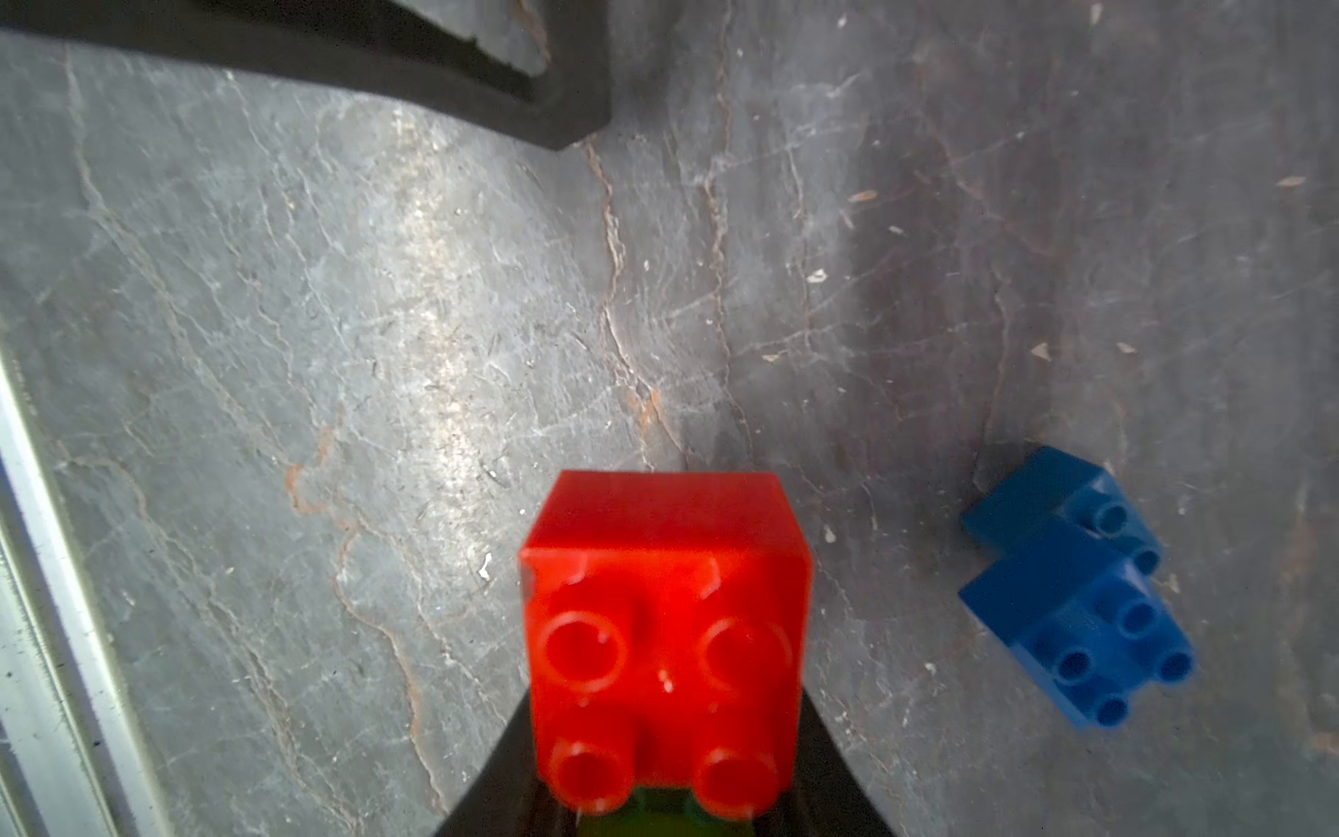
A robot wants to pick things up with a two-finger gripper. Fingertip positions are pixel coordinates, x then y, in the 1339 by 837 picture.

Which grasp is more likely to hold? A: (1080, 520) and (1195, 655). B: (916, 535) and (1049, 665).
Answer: B

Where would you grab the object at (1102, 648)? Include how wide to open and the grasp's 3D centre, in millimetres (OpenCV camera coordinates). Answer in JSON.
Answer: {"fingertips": [[992, 668], [1088, 430]], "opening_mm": 69, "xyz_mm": [104, 39, 129]}

